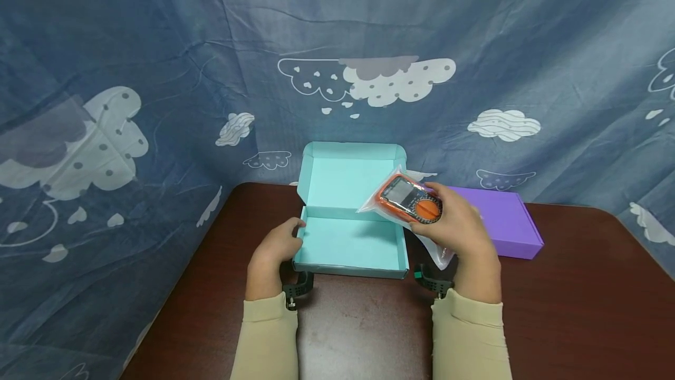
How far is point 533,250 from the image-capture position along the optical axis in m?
0.496

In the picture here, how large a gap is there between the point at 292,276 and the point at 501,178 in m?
0.550

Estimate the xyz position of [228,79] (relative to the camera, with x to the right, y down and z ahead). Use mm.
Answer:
(-195, -247, 487)

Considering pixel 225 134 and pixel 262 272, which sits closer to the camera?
pixel 262 272

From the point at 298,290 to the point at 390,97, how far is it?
44.8cm

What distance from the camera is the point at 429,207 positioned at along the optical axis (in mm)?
449

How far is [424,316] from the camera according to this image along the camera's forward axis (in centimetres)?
45.3

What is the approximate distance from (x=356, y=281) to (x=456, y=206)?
0.260 m

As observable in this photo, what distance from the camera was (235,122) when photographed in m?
0.546

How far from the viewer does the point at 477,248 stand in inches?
13.83

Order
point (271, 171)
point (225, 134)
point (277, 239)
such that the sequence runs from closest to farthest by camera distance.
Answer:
1. point (277, 239)
2. point (225, 134)
3. point (271, 171)

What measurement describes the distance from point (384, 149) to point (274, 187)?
54.2 centimetres

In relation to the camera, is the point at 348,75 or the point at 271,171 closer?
the point at 348,75

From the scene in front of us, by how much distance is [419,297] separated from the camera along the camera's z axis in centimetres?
48.0

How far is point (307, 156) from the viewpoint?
0.639 m

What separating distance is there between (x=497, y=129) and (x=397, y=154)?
0.224 meters

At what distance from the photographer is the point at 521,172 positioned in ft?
1.891

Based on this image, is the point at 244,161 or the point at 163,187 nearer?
the point at 163,187

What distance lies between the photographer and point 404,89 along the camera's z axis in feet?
1.590

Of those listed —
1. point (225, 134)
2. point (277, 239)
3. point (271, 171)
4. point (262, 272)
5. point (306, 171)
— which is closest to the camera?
point (262, 272)

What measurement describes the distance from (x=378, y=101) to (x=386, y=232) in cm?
32.4

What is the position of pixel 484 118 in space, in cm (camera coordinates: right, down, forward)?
(35.7, -18.1, 54.8)

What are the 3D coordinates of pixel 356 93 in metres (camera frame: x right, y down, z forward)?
(0.060, -0.216, 0.486)
